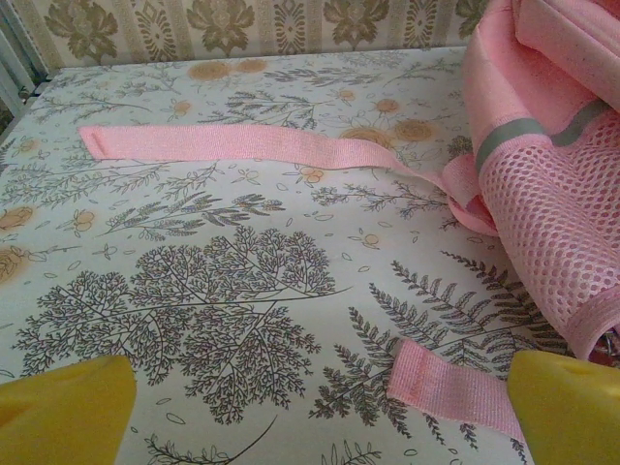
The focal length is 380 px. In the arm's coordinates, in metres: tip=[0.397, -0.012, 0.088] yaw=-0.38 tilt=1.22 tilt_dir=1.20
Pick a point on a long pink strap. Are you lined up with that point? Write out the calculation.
Long pink strap: at (241, 143)
Where the gripper would land if it went straight down: (323, 450)
Offset right in the image ≈ -0.052 m
Offset up in the image ≈ 0.182 m
Image right, in the arm's axes = (cos(yaw), sin(yaw)) = (cos(-0.38), sin(-0.38)) = (0.929, -0.371)
Image up, in the arm's axes = (-sin(yaw), cos(yaw)) = (0.371, 0.929)
Move = offset right * image right + offset up * image up = -0.052 * (0.929, -0.371) + 0.182 * (0.371, 0.929) = (0.019, 0.188) m
Target = tip + move = (0.397, -0.012) + (0.019, 0.188) = (0.416, 0.176) m
Length of the move = sqrt(0.019^2 + 0.188^2) = 0.189 m
Lined up (within 0.02 m)? 0.189 >= 0.02, so no
